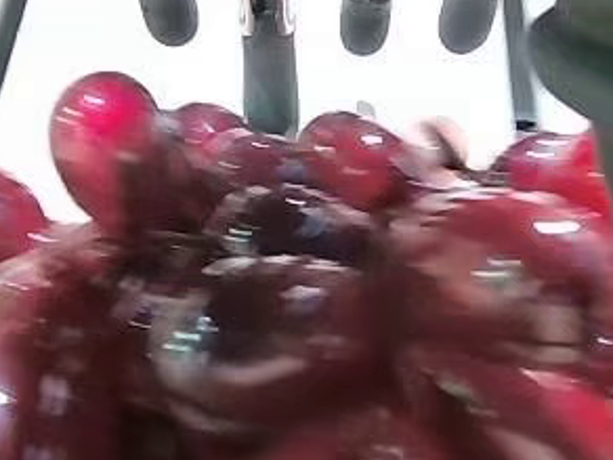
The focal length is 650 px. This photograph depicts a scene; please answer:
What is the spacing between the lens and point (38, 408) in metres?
0.096

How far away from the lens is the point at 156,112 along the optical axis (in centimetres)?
11.8

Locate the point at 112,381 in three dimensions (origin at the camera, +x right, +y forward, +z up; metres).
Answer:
(-0.030, 0.103, -0.023)

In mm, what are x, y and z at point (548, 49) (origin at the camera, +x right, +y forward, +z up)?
(24, 64, 18)

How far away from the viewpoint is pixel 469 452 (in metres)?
0.106

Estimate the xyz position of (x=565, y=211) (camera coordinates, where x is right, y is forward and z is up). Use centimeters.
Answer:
(4.5, 11.3, 0.3)

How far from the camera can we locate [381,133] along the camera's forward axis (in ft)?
0.462

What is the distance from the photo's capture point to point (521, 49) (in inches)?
8.81

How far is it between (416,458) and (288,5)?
0.326 ft

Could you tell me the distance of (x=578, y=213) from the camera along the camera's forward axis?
0.115 m

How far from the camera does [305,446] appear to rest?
3.58 inches

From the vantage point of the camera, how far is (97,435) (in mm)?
100

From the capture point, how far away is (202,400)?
0.094 m
